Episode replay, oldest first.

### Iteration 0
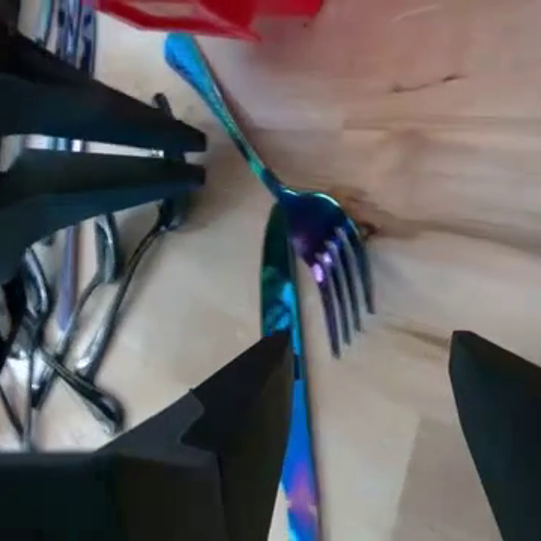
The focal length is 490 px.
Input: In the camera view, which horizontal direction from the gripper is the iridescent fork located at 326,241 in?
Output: left
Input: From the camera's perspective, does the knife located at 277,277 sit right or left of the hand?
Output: left

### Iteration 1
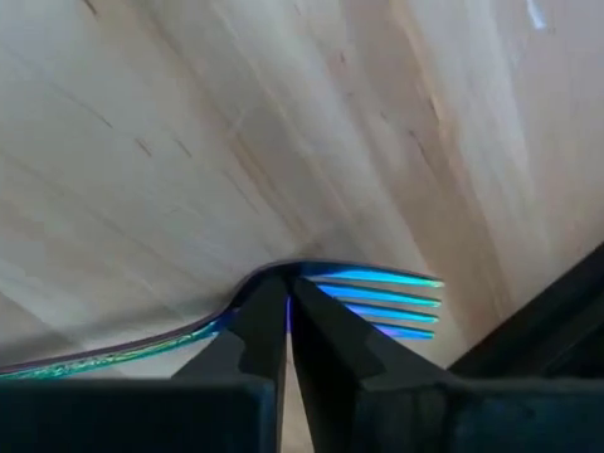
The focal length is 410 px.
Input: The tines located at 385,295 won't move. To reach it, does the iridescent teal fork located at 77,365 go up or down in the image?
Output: up
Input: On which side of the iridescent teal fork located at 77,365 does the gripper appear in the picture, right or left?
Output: right
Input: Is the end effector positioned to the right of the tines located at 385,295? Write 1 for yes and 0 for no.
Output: 0

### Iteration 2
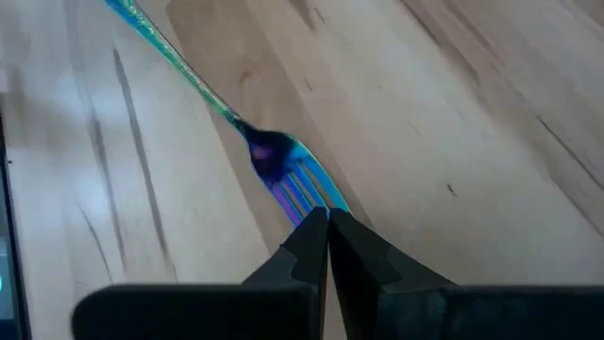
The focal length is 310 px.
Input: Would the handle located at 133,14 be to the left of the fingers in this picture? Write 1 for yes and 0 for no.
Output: 1
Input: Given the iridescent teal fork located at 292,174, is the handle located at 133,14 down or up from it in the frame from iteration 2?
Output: up
